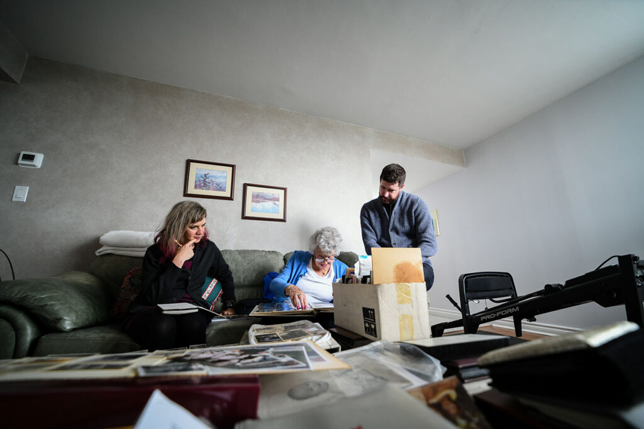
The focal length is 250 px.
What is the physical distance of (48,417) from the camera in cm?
25

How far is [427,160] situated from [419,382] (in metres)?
3.50

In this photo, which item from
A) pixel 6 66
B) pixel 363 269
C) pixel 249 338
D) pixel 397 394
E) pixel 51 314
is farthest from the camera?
pixel 6 66

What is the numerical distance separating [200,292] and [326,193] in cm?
163

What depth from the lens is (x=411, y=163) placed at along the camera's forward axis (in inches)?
139

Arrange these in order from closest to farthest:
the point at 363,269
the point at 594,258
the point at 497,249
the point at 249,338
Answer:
the point at 249,338 < the point at 363,269 < the point at 594,258 < the point at 497,249

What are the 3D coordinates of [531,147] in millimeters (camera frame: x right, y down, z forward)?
(2400, -769, 2908)

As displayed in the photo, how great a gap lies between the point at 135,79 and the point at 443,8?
260 cm

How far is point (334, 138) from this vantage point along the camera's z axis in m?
2.96

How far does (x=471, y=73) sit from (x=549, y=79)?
32.2 inches

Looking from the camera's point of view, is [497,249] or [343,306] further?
[497,249]

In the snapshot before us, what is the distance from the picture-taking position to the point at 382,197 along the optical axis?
191 centimetres

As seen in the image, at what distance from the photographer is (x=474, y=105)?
2.76 metres

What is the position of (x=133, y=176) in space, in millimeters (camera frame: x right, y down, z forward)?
(-1574, -318, 2117)

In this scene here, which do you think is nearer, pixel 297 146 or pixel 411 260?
pixel 411 260

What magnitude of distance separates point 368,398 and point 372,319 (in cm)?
39

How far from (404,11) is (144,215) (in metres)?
2.50

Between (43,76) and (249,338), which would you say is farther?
(43,76)

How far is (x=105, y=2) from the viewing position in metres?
1.65

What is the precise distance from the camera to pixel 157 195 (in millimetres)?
2148

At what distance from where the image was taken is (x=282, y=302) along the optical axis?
162 cm

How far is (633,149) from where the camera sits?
2.18 meters

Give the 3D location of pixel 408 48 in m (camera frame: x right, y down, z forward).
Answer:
(0.70, -1.34, 2.05)
